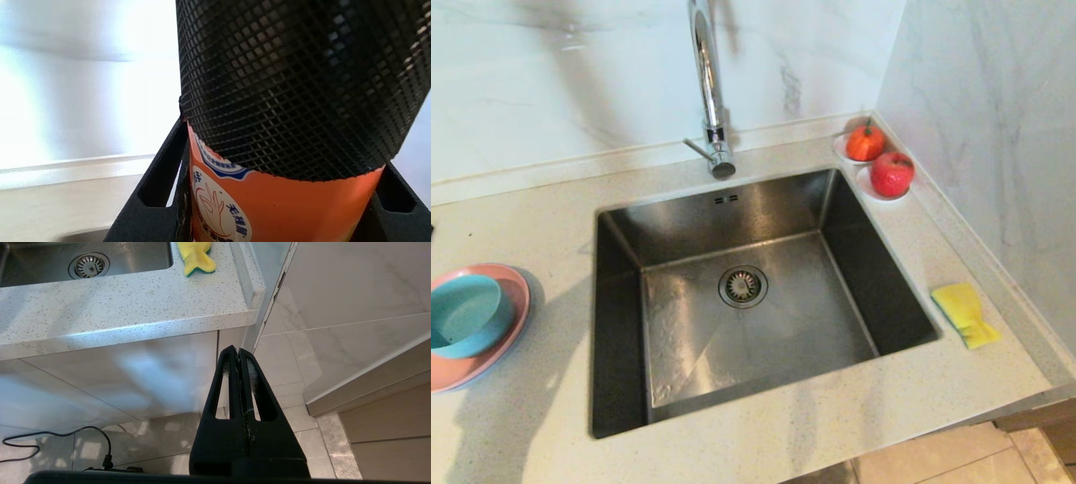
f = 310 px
range pixel (30,34) to the printed bottle at (284,221): 0.393 metres
which farther the printed bottle at (284,221) or pixel (105,135): Pixel (105,135)
range to pixel (222,229): 0.087 metres
greater camera distance (pixel (30,34), pixel (251,187)): Pixel (30,34)
pixel (257,105) distance to camera: 0.062 metres
pixel (281,235) z-depth: 0.079 metres
line length pixel (105,135) to pixel (257,105): 0.480 metres
